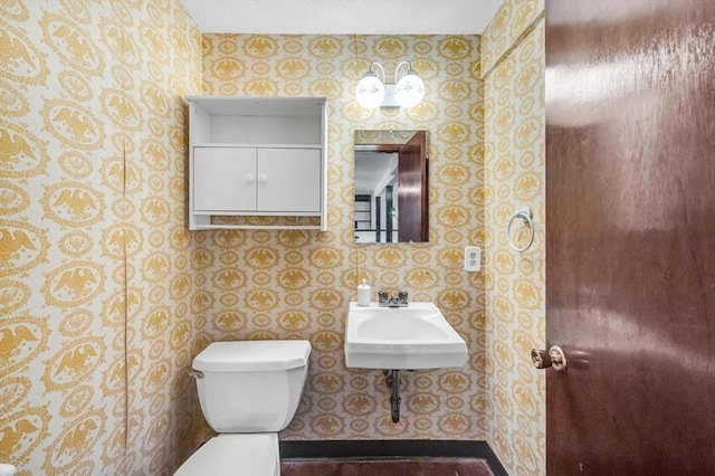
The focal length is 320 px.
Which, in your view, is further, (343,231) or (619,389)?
(343,231)

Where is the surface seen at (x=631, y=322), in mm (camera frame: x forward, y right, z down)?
(545, 466, 143)

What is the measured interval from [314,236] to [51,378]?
1.12 meters

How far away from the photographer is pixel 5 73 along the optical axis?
760mm

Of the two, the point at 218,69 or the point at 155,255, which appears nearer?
the point at 155,255

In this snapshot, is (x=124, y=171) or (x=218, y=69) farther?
(x=218, y=69)

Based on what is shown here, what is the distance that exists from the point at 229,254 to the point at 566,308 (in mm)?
1533

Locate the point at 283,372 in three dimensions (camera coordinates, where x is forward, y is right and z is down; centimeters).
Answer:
(140, -32, 59)

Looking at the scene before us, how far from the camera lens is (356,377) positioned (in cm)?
175

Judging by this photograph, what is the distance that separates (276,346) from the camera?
1562 millimetres

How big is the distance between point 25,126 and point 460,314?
1823mm

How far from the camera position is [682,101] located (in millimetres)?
460

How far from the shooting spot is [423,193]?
68.2 inches

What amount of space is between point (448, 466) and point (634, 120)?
1.79 m

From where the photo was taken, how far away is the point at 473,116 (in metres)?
1.74

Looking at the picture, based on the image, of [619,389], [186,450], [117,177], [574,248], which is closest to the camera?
[619,389]

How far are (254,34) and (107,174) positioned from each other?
1.13 meters

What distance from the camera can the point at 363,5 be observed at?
152 centimetres

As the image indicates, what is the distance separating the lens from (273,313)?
1.73 metres

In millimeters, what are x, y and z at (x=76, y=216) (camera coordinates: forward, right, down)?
(961, -841, -65)

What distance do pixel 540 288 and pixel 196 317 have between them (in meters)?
1.62

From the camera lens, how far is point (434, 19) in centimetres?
162

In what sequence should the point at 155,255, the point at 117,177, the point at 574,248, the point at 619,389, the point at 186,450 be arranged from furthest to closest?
the point at 186,450 > the point at 155,255 > the point at 117,177 > the point at 574,248 > the point at 619,389
